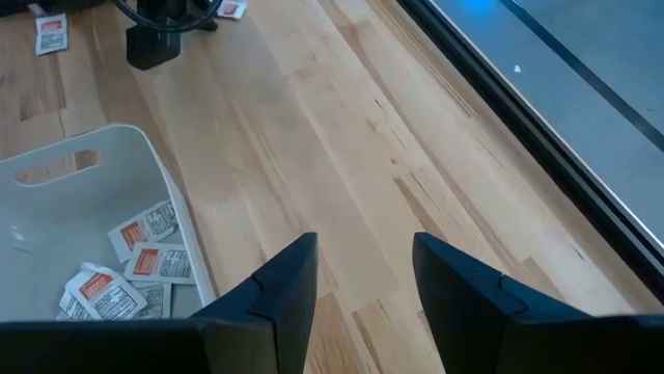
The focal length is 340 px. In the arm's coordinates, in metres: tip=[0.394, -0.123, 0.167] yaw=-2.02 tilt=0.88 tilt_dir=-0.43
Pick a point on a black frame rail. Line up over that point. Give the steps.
Black frame rail: at (633, 242)
Spot straight below the gripper: (357, 322)
Offset right in the image: about 0.232 m
Offset up in the image: about 0.060 m
Image right, in the arm's axes = (cos(yaw), sin(yaw)) = (cos(-2.02), sin(-2.02)) = (-0.434, -0.901)
Image up, in the arm's axes = (-sin(yaw), cos(yaw)) = (0.901, -0.434)
Move = offset right * image right + offset up * image up = 0.232 * (-0.434, -0.901) + 0.060 * (0.901, -0.434) = (-0.047, -0.235) m
Target = tip + move = (0.394, -0.123) + (-0.047, -0.235) = (0.347, -0.358) m
Distance to move = sqrt((-0.047)^2 + (-0.235)^2) = 0.240 m
Lined up to begin with (within 0.02 m)? 0.240 >= 0.02, so no
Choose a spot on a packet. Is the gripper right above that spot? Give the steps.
Packet: at (158, 264)
Spot straight below the gripper: (357, 322)
Offset right in the image: about -0.160 m
Offset up in the image: about 0.042 m
Image right, in the arm's axes = (cos(yaw), sin(yaw)) = (cos(-2.02), sin(-2.02)) = (-0.434, -0.901)
Image up, in the arm's axes = (-sin(yaw), cos(yaw)) = (0.901, -0.434)
Move = offset right * image right + offset up * image up = -0.160 * (-0.434, -0.901) + 0.042 * (0.901, -0.434) = (0.107, 0.126) m
Target = tip + move = (0.394, -0.123) + (0.107, 0.126) = (0.501, 0.003) m
Distance to move = sqrt(0.107^2 + 0.126^2) = 0.165 m
Lined up (within 0.02 m)? 0.165 >= 0.02, so no
